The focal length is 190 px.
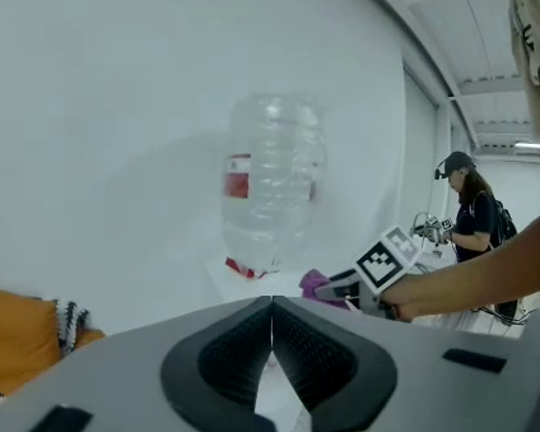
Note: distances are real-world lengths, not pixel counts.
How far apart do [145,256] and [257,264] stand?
0.406 m

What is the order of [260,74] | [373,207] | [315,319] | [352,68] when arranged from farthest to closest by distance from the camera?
[373,207]
[352,68]
[260,74]
[315,319]

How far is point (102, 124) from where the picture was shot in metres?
0.423

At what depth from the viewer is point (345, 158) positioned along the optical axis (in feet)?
3.125

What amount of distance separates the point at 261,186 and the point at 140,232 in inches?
17.40

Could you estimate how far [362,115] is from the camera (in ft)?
3.146

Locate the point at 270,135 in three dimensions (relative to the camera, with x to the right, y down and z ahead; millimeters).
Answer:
(2, -182, 412)

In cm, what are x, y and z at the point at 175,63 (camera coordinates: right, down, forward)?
(-30.9, -49.0, 47.1)

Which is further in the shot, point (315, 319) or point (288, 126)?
point (288, 126)

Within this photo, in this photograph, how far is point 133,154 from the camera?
0.494 metres

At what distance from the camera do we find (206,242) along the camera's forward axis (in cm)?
68.2

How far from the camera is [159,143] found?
525 mm

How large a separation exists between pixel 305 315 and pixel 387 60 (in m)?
1.714

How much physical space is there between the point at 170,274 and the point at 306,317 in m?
0.687

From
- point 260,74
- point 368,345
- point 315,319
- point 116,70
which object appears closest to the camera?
point 368,345

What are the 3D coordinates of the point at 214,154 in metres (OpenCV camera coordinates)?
(-0.190, -0.208, 0.621)

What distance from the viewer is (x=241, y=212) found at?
43.9cm

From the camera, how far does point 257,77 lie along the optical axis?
2.033ft

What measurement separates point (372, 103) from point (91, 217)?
1.486m

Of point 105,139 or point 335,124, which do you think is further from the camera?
point 335,124

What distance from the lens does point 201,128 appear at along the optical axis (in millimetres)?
576

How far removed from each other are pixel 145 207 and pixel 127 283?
0.933 feet

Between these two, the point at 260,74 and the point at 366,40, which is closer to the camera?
the point at 260,74
